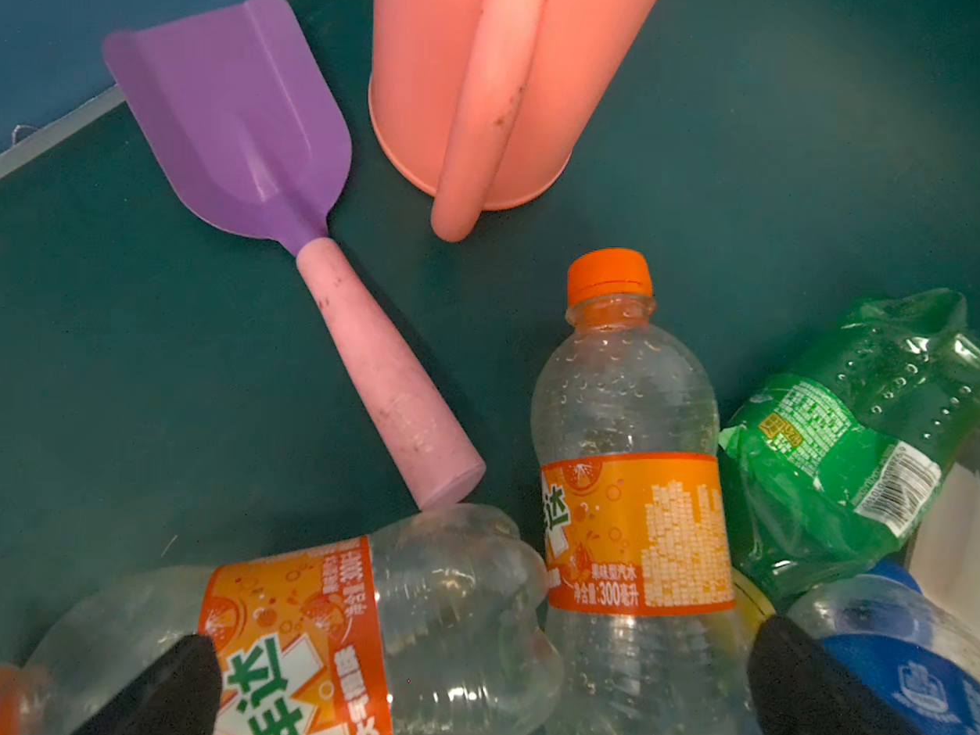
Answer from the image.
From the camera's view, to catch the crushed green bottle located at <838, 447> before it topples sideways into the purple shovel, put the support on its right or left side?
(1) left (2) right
(1) left

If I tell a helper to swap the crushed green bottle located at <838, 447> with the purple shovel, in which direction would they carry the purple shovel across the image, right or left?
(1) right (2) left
(1) right

